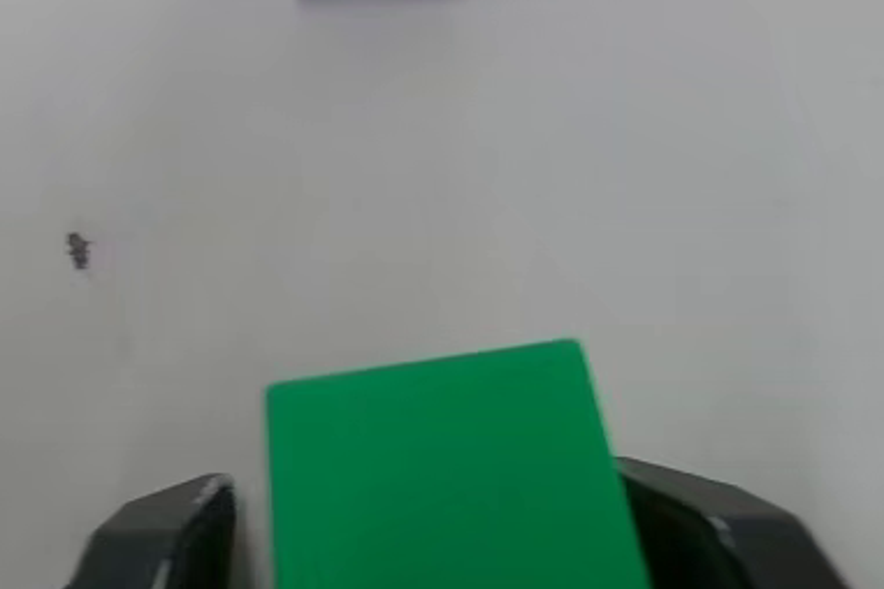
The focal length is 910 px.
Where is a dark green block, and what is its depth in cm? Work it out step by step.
Location: (448, 532)
Endpoints: (274, 583), (635, 531)
Size in the image = sqrt((635 - 274)^2 + (583 - 531)^2) = 365 px
Actual size: about 2.9 cm
Depth = focal length * actual size / size in the image = 910 * 2.9 / 365 = 7.2 cm
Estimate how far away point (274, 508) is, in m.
0.077
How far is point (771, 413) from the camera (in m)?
0.103
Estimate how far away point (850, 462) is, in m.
0.099
